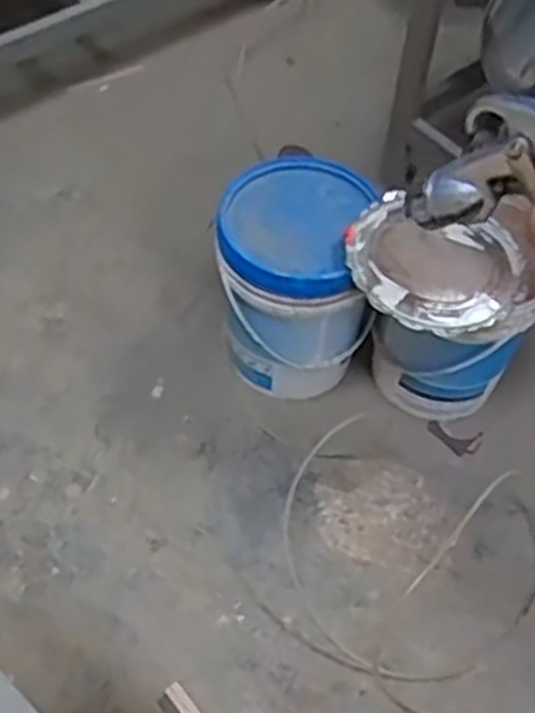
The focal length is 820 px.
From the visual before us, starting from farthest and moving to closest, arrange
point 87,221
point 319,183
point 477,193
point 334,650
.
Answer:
point 87,221 > point 319,183 > point 334,650 > point 477,193

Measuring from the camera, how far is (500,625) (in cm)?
146.6

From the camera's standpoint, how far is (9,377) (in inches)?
68.71

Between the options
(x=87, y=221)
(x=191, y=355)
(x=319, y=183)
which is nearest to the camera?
(x=319, y=183)

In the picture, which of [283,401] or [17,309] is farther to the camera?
[17,309]

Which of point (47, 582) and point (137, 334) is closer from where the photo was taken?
point (47, 582)

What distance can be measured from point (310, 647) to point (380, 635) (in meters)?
0.131

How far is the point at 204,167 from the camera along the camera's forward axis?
2.147 m

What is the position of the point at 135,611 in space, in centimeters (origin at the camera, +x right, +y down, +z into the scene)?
(-23.7, 45.6, 142.1)

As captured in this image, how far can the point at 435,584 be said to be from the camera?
1.512 m

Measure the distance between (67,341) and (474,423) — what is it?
2.876ft

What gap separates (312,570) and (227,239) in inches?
24.86

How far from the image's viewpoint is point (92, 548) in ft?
5.127

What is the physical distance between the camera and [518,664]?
142.1 centimetres

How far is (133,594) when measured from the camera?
144.3 cm

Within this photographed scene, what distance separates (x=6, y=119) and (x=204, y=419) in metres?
1.131

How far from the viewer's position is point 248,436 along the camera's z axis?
167.9 centimetres

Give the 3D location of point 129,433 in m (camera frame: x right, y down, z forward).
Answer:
(-0.288, 0.166, 1.725)

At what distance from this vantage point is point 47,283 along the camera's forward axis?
1951mm

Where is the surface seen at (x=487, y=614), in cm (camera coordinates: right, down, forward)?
(41.3, 48.4, 148.0)

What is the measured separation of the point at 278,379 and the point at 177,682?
0.648m

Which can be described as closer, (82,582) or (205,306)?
(82,582)

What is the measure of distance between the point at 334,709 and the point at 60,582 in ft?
1.812
